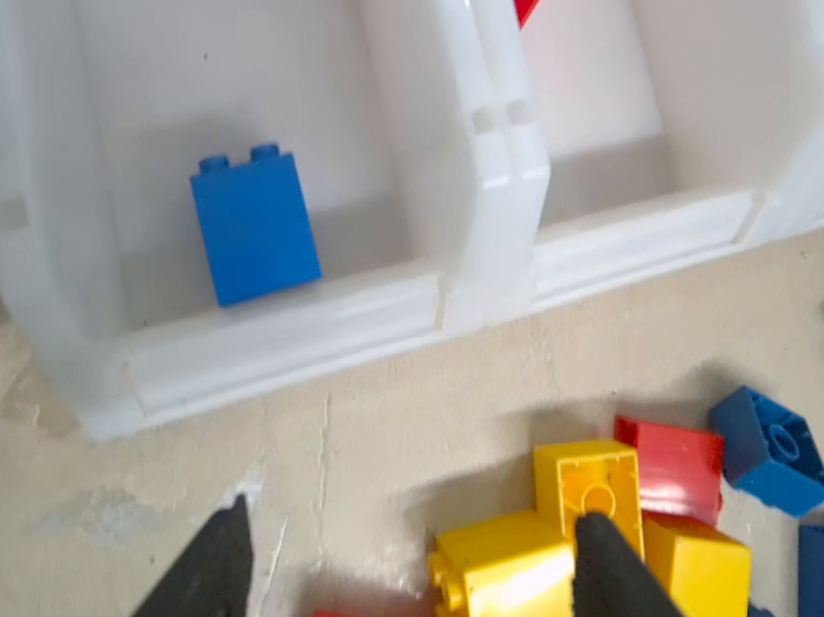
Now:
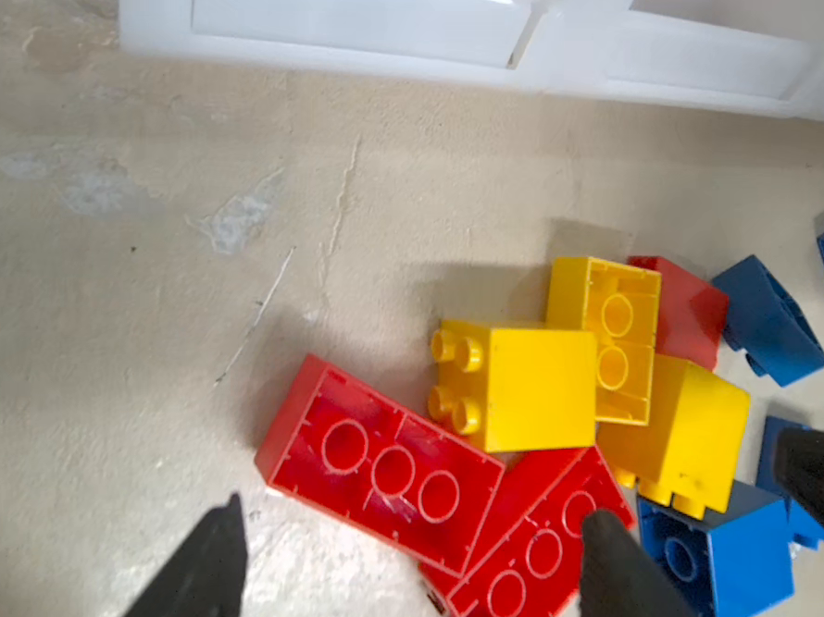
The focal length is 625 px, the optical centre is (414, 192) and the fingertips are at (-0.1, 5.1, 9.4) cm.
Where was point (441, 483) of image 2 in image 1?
out of view
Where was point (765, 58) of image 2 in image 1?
[702, 221]
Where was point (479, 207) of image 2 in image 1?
[453, 419]
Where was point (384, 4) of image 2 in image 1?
[300, 336]
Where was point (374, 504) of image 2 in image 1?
out of view
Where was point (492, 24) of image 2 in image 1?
[406, 307]
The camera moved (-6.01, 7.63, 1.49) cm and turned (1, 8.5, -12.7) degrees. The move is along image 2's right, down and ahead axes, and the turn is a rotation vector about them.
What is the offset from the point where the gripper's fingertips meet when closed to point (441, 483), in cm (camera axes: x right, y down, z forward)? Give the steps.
Same point in image 1: out of view, so can't triangulate
Depth ≈ 18.0 cm
Right of the camera ≈ 0.8 cm
Down from the camera ≈ 7.9 cm
Offset = (right, down, depth) − fingertips = (0.8, 7.9, 18.0) − (-0.1, 5.1, 9.4) = (0.9, 2.8, 8.6) cm
Between the fingers? no
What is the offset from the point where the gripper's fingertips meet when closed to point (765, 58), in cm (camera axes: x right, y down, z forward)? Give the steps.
Same point in image 1: (702, 221)
Lens distortion: small
Without the rotation = (702, 221) rotated by (-1, -8.5, 12.7) degrees = (584, 280)
Disparity in y = 280 − 58 = 222 px
Pixels from centre = 280 − 192 = 88 px
Depth = (focal length × move down − pixels from centre × move ahead) / disparity = (625 × 7.63 − 88 × 1.49) / 222 = (4768.75 − 131.12) / 222 = 4637.63 / 222 = 20.9 cm
Right of the camera ≈ 11.8 cm
Down from the camera ≈ -4.2 cm
Offset = (right, down, depth) − fingertips = (11.8, -4.2, 20.9) − (-0.1, 5.1, 9.4) = (11.9, -9.3, 11.5) cm
Between the fingers? no
